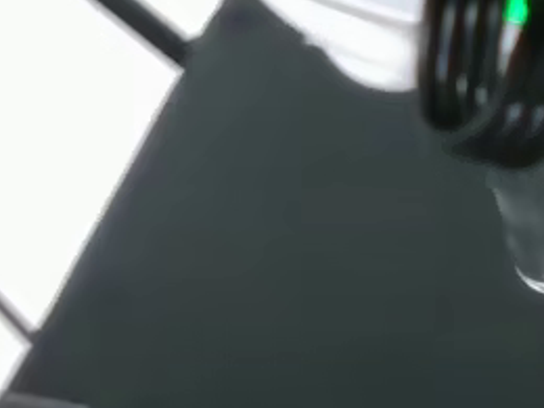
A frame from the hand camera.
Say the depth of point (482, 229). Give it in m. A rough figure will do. 0.50 meters
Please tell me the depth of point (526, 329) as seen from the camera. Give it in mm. 463 millimeters
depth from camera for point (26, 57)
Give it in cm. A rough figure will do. 108 centimeters
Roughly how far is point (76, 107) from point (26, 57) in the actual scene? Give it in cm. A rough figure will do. 6 centimeters
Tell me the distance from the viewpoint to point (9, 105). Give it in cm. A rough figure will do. 109 centimeters
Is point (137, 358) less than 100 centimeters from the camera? yep
